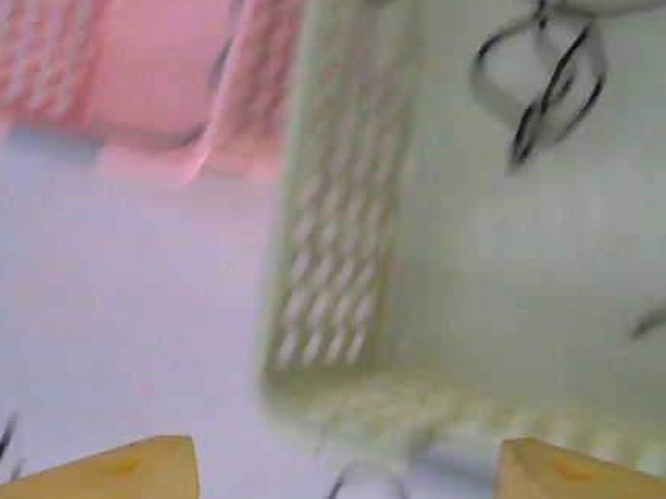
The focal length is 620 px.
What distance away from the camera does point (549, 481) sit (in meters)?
0.075

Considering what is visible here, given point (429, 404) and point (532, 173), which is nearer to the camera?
point (429, 404)

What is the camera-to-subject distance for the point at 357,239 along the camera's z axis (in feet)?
0.848

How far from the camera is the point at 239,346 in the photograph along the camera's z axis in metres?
0.328

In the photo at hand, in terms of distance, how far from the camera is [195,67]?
1.197 ft

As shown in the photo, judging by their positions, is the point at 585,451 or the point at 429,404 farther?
the point at 429,404

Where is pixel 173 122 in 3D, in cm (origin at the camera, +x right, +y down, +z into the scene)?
(-9.6, -7.7, 37.0)

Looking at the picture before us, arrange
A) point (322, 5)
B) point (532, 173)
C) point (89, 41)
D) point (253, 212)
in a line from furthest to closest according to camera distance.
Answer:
point (89, 41)
point (253, 212)
point (532, 173)
point (322, 5)

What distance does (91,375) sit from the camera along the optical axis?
0.389m

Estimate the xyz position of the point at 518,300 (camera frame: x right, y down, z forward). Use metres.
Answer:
(0.077, 0.021, 0.252)

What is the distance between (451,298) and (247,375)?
0.393ft

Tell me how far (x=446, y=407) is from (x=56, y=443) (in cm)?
28.9

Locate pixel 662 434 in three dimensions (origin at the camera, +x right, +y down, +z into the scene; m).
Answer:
(0.119, 0.067, 0.219)

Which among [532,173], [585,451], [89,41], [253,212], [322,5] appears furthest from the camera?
[89,41]

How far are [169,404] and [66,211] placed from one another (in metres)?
0.162

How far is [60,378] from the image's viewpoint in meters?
0.405

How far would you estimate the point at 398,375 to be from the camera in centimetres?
27.1

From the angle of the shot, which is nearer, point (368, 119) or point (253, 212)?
point (368, 119)

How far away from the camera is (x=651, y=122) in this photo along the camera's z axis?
23.2 cm

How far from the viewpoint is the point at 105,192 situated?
0.402m

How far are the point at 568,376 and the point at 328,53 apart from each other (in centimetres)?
15.6

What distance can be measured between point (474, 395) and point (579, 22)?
159 millimetres

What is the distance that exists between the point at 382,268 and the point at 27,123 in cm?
19.4
